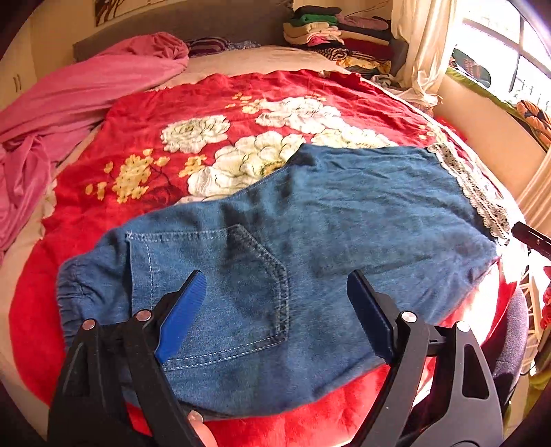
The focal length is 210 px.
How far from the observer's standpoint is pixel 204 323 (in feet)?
0.398

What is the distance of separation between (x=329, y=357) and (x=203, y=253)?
4.67 inches

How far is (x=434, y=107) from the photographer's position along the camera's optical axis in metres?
1.145

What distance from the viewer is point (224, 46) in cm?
123.6

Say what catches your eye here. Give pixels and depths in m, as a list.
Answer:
- red floral blanket (172, 102): 0.415 m
- denim pants (310, 224): 0.168 m

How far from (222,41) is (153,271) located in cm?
188.8

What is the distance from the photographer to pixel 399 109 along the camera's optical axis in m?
0.402

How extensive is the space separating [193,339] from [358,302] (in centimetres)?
10.4

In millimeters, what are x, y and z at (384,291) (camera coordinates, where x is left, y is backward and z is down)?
(-87, -146, 57)

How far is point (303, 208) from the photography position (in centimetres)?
17.4

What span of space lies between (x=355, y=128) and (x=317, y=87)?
22.7 centimetres

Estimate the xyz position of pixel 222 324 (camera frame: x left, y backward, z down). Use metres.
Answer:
(0.034, -0.124, 0.069)

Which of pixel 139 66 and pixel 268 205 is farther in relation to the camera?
pixel 139 66

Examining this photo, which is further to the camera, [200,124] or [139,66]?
[139,66]

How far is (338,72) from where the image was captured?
1.768 feet

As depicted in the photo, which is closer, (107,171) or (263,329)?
(263,329)

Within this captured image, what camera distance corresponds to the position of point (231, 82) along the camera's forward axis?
19.28 inches

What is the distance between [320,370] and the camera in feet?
0.375
